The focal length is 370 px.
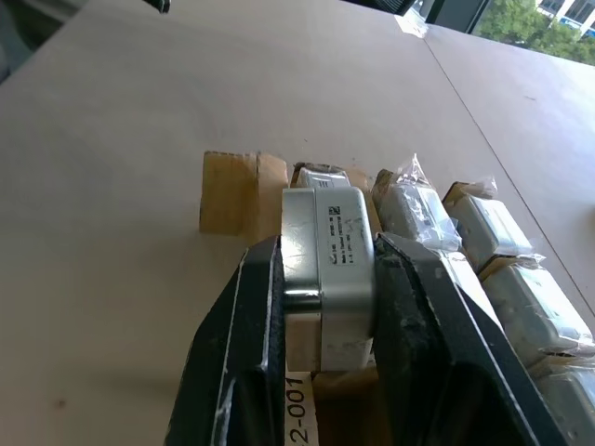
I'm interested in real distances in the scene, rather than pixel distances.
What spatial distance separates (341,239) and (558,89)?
1.747 feet

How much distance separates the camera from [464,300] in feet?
0.213

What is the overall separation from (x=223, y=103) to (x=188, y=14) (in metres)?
0.160

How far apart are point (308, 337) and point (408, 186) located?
0.111m

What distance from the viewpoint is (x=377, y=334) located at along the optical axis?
0.081 metres

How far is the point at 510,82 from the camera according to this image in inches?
17.71

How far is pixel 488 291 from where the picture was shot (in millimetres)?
157

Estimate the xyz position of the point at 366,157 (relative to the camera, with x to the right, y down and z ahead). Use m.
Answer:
(0.054, -0.046, 0.263)

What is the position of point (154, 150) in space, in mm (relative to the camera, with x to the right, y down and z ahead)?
(-82, -43, 219)

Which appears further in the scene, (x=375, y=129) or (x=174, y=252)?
(x=375, y=129)

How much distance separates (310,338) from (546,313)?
10.8cm

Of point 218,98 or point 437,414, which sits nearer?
point 437,414

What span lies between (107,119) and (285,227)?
18.9 centimetres

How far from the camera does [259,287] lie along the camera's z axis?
7.1 cm

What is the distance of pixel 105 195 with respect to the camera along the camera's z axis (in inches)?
7.39

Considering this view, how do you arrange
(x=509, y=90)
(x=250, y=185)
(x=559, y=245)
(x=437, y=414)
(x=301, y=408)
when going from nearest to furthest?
(x=437, y=414)
(x=301, y=408)
(x=250, y=185)
(x=559, y=245)
(x=509, y=90)

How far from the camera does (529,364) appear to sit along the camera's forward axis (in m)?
0.135

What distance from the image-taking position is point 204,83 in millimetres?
284

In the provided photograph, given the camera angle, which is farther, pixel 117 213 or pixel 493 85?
pixel 493 85

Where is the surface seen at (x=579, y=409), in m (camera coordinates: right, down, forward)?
(0.094, 0.061, 0.118)

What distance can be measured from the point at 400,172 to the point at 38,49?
27.5 centimetres

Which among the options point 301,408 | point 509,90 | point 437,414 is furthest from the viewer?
point 509,90

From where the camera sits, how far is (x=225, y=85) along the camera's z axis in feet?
0.946
